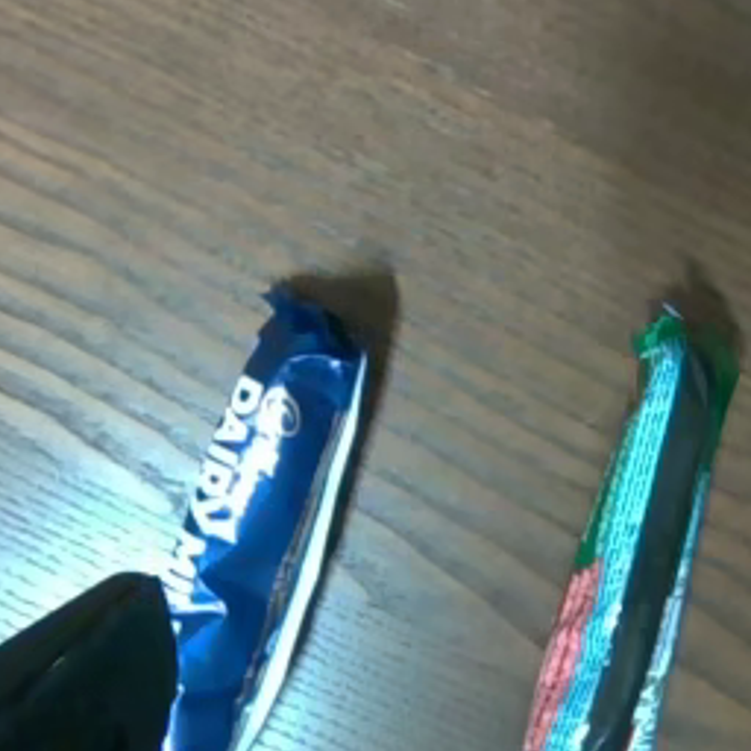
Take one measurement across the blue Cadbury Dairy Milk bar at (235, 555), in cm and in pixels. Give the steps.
True span ≈ 3.7 cm
Edges: (181, 537), (314, 581)
Span in the image = √((314 - 181)² + (581 - 537)²) = 140 px
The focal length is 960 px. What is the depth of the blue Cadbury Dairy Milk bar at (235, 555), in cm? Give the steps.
Distance = focal length · true span / span in the image = 960 · 3.7 / 140 = 25.4 cm
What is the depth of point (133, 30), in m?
0.265
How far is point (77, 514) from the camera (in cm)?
26.2
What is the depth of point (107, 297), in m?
0.263
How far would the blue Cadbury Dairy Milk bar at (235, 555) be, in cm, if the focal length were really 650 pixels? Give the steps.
Distance = focal length · true span / span in the image = 650 · 3.7 / 140 = 17.2 cm
